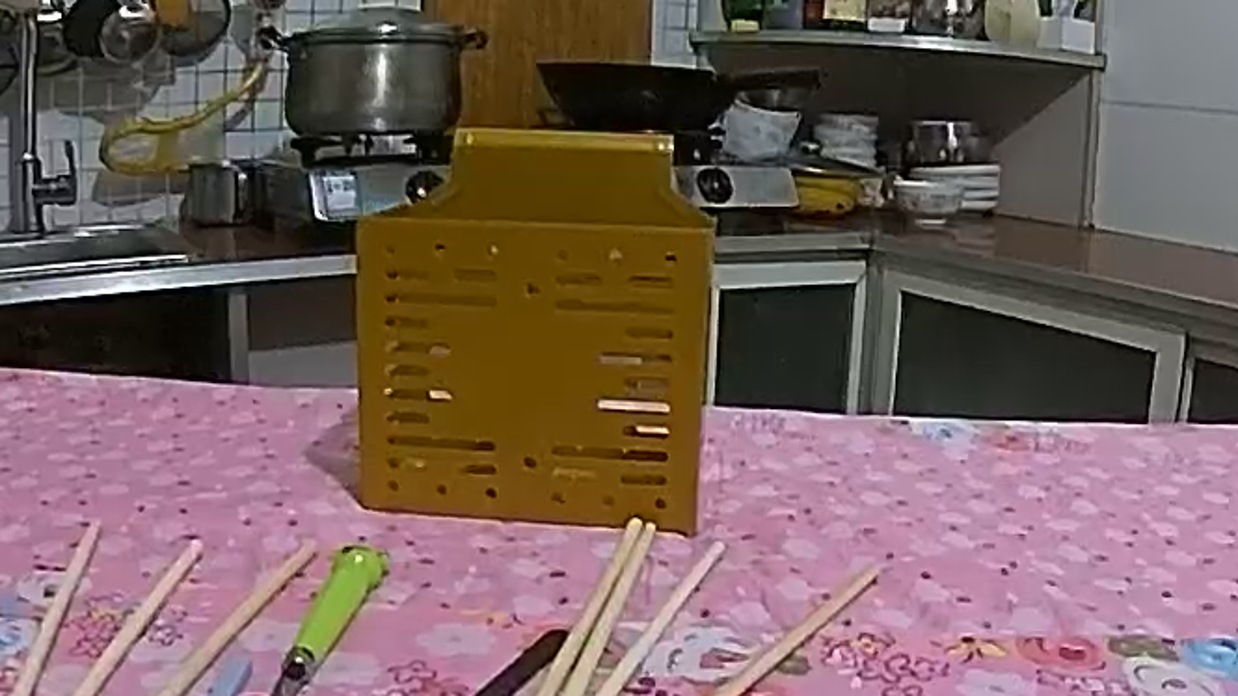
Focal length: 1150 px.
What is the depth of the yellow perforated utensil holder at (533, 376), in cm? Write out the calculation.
Physical span ≈ 15.5 cm
Opposite edges: (356, 323), (714, 336)
Apparent span = √((714 − 356)² + (336 − 323)²) = 358 px
Distance = focal length × physical span ÷ apparent span = 1150 × 15.5 ÷ 358 = 49.8 cm
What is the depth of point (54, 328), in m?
1.123
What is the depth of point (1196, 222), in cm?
186.1
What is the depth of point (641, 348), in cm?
47.8
